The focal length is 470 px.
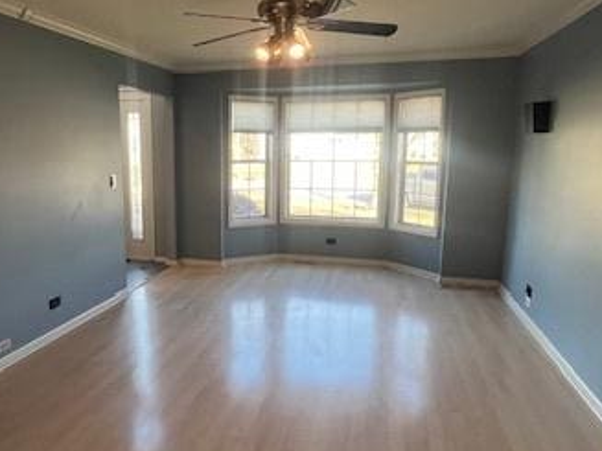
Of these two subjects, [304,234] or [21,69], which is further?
[304,234]

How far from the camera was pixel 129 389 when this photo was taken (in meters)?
2.84

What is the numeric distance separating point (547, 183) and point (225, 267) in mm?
3480

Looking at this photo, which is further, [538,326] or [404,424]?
[538,326]

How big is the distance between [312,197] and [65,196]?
3296mm

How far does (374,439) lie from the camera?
256 cm

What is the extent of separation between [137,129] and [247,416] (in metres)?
4.19

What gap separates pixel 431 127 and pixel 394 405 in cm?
349

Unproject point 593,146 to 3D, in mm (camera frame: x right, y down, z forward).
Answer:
(1776, -495, 3212)

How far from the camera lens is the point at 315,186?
6101 millimetres

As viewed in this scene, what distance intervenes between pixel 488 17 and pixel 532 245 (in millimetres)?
1897

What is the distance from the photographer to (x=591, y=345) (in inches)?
122

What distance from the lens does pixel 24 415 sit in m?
2.49

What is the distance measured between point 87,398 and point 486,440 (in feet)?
7.39

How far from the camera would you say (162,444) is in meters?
2.34

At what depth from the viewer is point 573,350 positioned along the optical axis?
337cm

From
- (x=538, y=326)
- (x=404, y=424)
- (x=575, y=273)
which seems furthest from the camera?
(x=538, y=326)

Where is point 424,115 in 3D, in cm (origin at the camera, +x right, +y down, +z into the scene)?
(133, -125, 554)

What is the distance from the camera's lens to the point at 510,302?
4.83 meters

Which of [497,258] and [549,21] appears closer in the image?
[549,21]

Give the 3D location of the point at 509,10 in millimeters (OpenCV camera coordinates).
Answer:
(1440, -1544, 3590)

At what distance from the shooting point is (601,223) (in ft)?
10.1

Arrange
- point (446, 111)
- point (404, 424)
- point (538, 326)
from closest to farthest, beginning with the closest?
point (404, 424)
point (538, 326)
point (446, 111)
